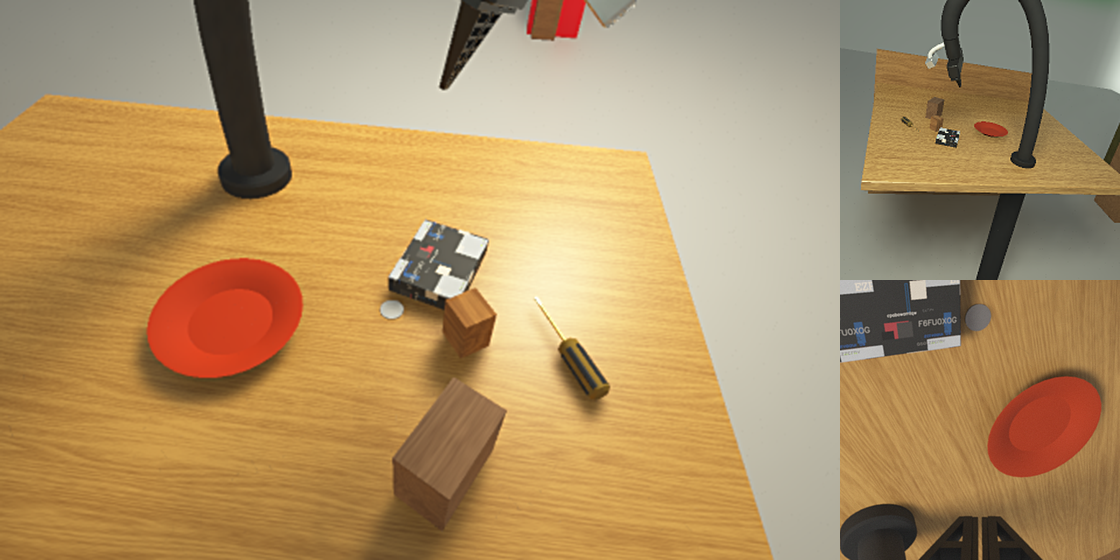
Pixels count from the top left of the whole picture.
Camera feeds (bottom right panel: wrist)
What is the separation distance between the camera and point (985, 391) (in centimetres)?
34.2

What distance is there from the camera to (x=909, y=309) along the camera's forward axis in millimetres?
244

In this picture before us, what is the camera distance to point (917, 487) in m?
0.390

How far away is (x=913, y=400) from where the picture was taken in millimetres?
319

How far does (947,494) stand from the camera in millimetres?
416

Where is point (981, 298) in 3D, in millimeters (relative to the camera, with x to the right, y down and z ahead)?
(1, -103, 282)

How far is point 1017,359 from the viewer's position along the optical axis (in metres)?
0.332

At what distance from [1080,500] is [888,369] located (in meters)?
0.382

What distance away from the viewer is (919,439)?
349 mm

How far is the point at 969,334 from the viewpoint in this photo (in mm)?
298

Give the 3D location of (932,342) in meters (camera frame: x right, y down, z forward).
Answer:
(-0.038, -0.062, 0.266)

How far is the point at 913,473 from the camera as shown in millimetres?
375

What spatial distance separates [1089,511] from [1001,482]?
214 millimetres

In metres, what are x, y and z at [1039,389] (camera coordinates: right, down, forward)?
(0.061, -0.031, 0.347)
